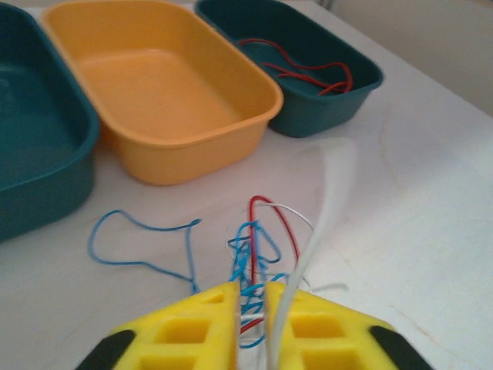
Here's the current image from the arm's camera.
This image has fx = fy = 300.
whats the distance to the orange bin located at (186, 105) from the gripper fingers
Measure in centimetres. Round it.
29 cm

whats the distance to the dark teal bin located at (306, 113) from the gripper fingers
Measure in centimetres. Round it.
25 cm

